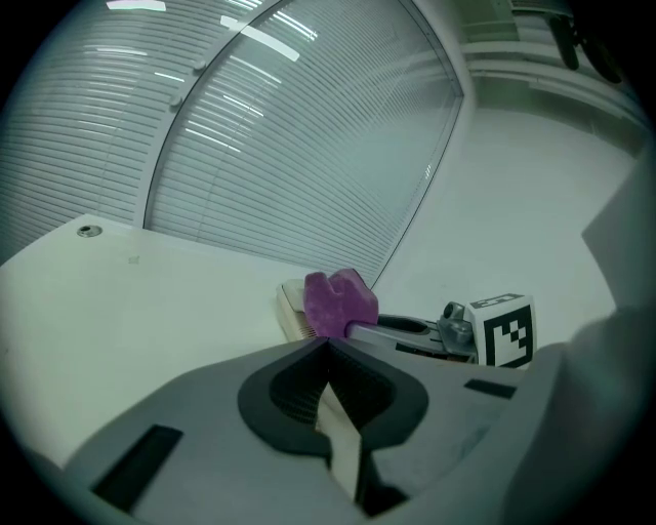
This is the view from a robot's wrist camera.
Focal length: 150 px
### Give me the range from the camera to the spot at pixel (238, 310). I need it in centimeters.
27 cm

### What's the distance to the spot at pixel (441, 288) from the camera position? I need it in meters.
0.73 m

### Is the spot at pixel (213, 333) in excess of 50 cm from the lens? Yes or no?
no

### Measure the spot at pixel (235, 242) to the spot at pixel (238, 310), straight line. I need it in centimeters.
27 cm

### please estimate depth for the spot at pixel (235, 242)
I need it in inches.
18 in

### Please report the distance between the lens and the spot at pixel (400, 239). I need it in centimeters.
89 cm

